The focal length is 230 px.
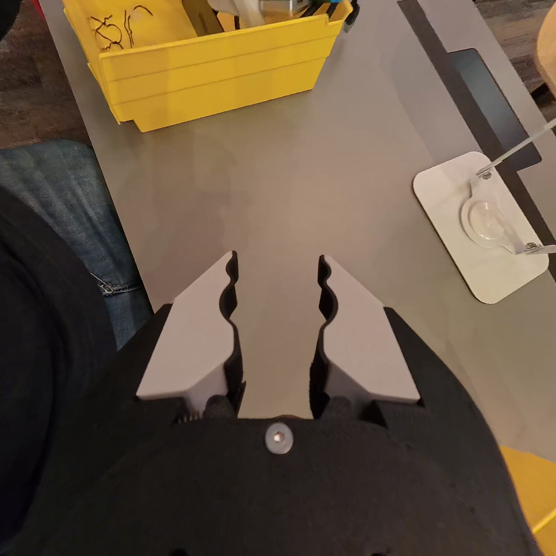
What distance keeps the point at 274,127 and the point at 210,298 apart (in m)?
0.340

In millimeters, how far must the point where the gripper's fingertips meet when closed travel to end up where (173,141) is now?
272

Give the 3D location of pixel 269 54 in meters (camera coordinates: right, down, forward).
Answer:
(-0.010, -0.264, 0.275)

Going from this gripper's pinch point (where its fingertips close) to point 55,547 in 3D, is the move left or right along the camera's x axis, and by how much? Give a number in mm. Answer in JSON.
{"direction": "left", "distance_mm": 35}

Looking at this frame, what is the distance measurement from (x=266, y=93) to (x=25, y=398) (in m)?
0.433

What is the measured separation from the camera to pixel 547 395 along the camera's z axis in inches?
13.23

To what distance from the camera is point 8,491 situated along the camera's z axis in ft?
0.605

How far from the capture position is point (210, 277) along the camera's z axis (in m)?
0.108

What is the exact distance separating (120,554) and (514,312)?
0.498 metres

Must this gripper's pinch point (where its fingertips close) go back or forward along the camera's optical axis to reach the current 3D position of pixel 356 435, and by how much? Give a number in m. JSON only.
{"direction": "back", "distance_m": 0.103}

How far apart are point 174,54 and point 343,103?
10.22 inches

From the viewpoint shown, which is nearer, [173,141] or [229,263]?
[229,263]

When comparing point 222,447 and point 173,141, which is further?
point 173,141

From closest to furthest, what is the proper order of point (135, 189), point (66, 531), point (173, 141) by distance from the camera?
1. point (66, 531)
2. point (135, 189)
3. point (173, 141)

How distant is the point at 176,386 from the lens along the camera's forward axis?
6.3 centimetres

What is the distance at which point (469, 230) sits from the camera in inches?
14.11

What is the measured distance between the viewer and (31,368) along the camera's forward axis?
202 mm

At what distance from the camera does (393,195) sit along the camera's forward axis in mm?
357

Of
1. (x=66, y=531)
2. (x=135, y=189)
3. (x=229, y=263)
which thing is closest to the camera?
(x=66, y=531)

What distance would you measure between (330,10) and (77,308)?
0.436 m

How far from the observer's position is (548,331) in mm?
357

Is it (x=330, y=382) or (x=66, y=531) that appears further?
(x=330, y=382)

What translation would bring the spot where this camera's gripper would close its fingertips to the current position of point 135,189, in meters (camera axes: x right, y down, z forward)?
(-0.179, -0.096, 0.140)

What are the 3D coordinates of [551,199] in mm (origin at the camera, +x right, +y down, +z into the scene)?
(481, -138, 410)

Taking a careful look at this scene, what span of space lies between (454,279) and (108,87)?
487 mm

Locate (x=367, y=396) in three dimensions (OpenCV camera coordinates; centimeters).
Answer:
(2.4, 3.1, 6.2)

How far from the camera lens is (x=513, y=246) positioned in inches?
14.41
